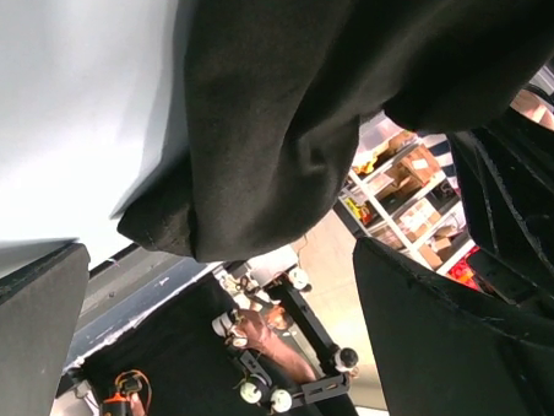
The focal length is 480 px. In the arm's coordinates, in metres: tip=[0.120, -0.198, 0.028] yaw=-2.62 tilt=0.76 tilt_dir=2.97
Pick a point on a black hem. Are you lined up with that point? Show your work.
Black hem: at (228, 212)
Going straight down, the gripper lands at: (185, 209)
Offset right in the image ≈ 0.010 m
Offset up in the image ≈ 0.007 m
Image right, in the arm's axes = (cos(yaw), sin(yaw)) = (cos(-2.62), sin(-2.62)) = (-0.867, -0.498)
Image up, in the arm's axes = (-sin(yaw), cos(yaw)) = (0.498, -0.867)
Move = offset right · image right + offset up · image up = 0.010 · (-0.867, -0.498) + 0.007 · (0.498, -0.867) = (-0.005, -0.011) m
Target = tip + move = (0.120, -0.198) + (-0.005, -0.011) = (0.115, -0.209) m
Length of the move = √((-0.005)² + (-0.011)²) = 0.012 m
Lined up (within 0.02 m)? 0.012 < 0.02, so yes
